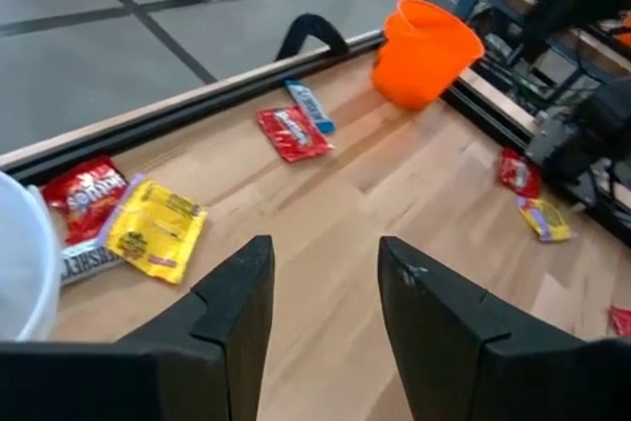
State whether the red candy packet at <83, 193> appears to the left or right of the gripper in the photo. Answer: left
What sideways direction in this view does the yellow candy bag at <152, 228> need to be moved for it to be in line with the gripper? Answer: right
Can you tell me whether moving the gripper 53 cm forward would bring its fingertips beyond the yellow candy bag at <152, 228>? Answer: Yes
